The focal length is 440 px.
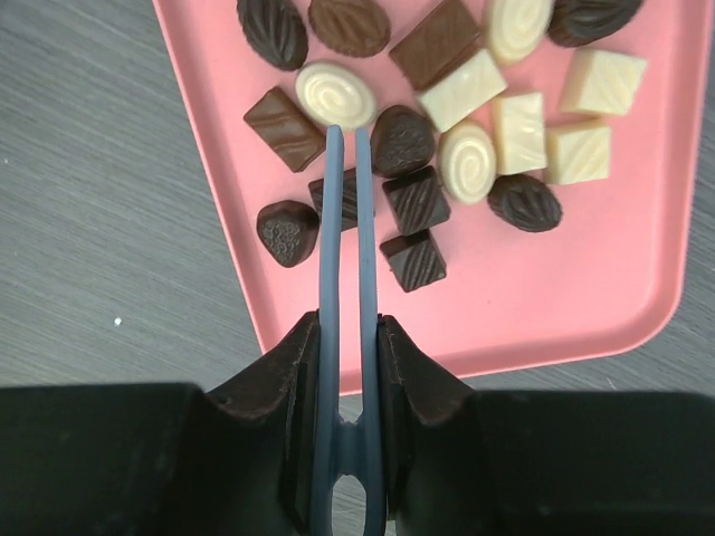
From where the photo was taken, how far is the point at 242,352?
247 mm

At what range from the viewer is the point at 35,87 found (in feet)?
0.635

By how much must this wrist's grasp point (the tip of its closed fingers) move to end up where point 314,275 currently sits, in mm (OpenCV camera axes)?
(-20, -14, 77)

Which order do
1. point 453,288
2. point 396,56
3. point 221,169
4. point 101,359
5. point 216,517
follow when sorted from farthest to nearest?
1. point 101,359
2. point 453,288
3. point 221,169
4. point 396,56
5. point 216,517

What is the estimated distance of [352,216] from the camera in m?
0.196

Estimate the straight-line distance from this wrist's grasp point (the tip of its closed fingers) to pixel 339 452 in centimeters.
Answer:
4.9

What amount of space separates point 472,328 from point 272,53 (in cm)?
16.6

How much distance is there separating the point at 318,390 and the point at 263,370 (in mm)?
19

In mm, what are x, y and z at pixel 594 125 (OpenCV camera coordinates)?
(101, -61, 185)

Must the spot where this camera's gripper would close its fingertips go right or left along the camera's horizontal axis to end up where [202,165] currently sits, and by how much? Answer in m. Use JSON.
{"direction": "left", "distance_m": 0.071}

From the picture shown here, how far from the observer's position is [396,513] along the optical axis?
7.7 cm

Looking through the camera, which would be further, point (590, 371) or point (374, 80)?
point (590, 371)

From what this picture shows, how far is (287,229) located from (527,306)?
13.2 centimetres

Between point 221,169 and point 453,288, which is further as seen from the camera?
point 453,288

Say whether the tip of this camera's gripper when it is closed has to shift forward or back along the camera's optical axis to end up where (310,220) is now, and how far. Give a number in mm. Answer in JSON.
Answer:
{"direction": "forward", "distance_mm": 55}

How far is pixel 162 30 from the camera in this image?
7.25 inches

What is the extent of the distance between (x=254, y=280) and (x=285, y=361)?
0.138 metres

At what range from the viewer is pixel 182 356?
24.9 centimetres

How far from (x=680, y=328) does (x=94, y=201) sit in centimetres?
31.6

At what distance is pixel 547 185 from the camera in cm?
20.7

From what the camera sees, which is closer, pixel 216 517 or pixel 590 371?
pixel 216 517

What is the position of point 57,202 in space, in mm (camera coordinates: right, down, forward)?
(-149, -32, 214)

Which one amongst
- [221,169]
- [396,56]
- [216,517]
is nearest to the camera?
[216,517]

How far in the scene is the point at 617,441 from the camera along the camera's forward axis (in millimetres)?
31

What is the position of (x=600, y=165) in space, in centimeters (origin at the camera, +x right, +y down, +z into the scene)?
(10.4, -4.4, 18.7)

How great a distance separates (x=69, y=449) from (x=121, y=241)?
21.7 centimetres

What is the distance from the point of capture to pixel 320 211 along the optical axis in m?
0.198
